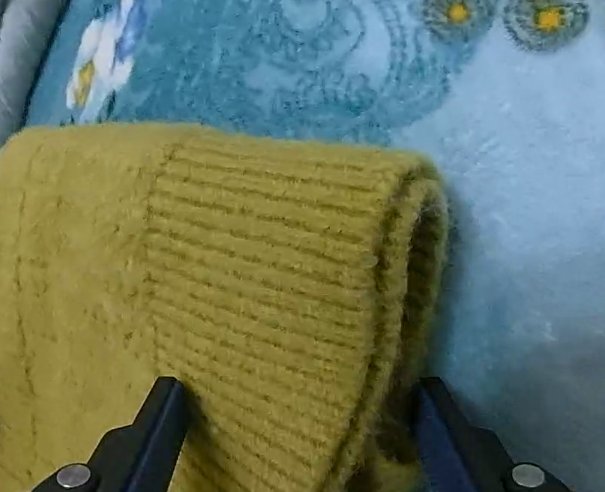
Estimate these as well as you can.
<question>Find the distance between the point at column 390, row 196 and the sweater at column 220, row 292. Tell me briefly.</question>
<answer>Close to 1.8 inches.</answer>
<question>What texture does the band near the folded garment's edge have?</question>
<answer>Ribbed knit</answer>
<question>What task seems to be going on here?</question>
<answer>The gripper seems to be folding or picking up a piece of clothing.</answer>
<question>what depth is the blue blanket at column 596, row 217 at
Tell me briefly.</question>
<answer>Somewhere near 3.4 inches.</answer>
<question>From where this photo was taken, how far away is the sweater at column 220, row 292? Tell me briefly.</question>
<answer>Estimated at 4.1 inches.</answer>
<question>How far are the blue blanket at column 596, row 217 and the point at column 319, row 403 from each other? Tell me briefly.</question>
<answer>2.9 inches or so.</answer>
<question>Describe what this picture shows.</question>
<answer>A folded mustard-yellow knit garment lies on a soft blue patterned fabric, with the two dark tips of a gripper at the bottom of the view.</answer>
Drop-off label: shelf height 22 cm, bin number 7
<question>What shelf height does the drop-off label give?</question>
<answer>22 cm</answer>
